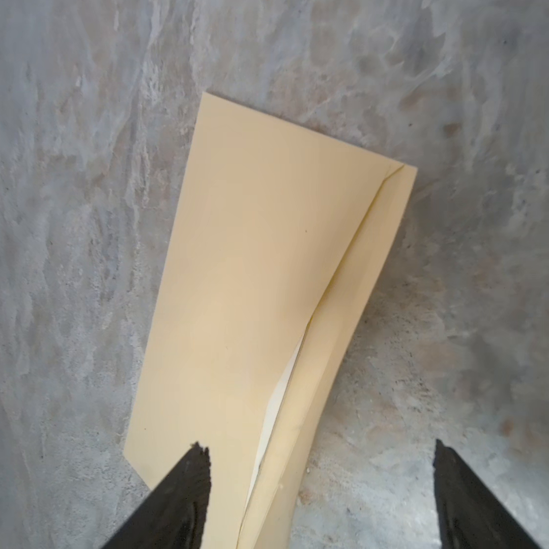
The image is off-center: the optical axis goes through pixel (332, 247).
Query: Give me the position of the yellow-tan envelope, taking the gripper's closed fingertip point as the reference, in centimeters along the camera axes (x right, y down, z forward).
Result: (-3.1, -5.1, 6.4)
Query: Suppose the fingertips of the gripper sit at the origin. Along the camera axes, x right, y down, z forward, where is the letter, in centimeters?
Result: (-1.7, 0.2, 5.9)
